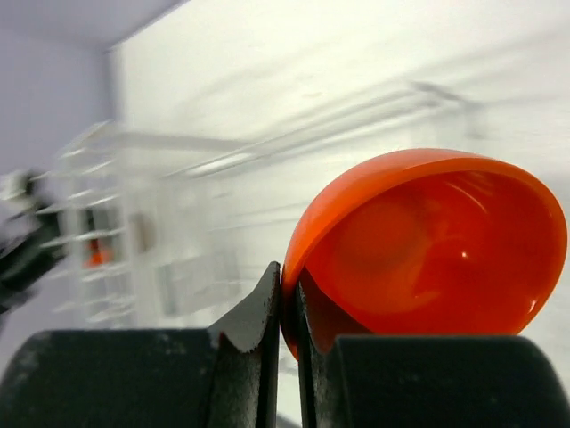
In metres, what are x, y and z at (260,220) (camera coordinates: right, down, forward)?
(-0.048, 0.002, 0.531)

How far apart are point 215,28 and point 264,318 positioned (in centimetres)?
56.5

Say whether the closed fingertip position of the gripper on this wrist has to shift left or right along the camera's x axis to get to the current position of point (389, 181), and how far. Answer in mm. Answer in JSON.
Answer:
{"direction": "right", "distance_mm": 33}

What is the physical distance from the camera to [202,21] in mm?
557

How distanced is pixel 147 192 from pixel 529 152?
67.5 cm

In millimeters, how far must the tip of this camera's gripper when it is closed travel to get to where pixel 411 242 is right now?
68

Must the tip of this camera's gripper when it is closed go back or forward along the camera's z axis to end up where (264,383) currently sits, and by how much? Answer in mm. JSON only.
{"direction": "back", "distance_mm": 97}

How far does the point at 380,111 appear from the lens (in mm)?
390

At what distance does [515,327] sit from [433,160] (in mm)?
90

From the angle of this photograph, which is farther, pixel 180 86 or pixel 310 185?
pixel 180 86

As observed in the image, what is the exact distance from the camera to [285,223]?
1.643 ft

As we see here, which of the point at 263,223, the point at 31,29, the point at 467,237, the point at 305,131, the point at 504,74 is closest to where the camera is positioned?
the point at 467,237

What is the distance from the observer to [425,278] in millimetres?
177

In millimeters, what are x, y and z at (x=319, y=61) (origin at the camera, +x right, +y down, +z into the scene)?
(34, -197, 433)

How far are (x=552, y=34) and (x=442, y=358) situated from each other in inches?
14.37

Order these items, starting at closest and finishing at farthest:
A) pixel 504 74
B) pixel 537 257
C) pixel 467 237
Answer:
pixel 537 257, pixel 467 237, pixel 504 74

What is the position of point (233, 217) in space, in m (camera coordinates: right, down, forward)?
(-0.095, -0.004, 0.570)

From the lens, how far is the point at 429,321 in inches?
6.83

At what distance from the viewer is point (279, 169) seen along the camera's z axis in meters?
0.496

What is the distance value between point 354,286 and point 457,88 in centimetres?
25.9

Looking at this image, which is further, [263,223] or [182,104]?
[182,104]

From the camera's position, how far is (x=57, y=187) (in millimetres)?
759

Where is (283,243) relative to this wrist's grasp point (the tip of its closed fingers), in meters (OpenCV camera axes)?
(-0.011, 0.017, 0.358)

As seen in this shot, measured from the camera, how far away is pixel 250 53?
1.647ft

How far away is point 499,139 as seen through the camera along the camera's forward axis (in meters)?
0.320

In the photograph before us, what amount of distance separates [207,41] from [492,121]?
0.443 meters

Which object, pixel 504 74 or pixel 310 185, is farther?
pixel 310 185
